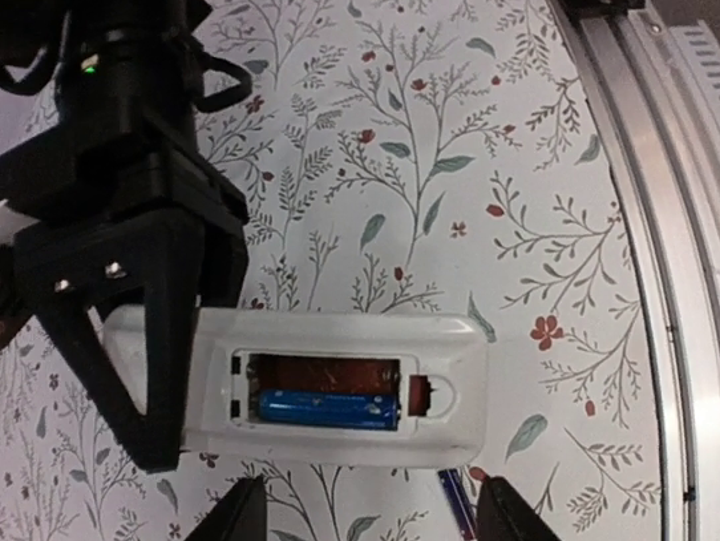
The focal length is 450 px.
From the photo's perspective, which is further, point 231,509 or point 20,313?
point 20,313

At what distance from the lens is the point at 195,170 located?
14.2 centimetres

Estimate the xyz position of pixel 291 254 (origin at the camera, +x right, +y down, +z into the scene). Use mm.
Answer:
(-46, -11, 304)

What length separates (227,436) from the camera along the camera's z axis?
13.1 cm

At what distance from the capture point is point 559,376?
0.23 meters

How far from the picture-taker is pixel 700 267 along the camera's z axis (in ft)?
0.70

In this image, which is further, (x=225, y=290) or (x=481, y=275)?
(x=481, y=275)

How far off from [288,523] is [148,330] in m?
0.19

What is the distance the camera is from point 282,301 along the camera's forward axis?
11.61 inches

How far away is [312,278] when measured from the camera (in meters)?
0.29

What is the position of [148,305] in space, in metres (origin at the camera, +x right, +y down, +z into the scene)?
(-0.061, 0.010, 0.121)

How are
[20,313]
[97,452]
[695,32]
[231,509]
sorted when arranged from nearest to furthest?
[231,509] → [20,313] → [695,32] → [97,452]

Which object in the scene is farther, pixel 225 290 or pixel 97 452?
pixel 97 452

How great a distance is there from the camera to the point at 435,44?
32.3 cm

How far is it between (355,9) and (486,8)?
0.394 ft

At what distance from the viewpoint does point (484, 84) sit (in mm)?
297

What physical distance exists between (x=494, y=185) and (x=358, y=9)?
0.22m

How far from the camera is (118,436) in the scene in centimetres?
12.5

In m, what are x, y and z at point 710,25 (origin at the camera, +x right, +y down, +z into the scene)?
(0.276, -0.194, 0.248)

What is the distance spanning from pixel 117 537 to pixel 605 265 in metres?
0.40

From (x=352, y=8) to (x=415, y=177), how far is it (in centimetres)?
19.9

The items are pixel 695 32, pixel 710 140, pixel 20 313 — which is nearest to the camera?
pixel 20 313

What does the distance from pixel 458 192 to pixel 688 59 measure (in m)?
0.21
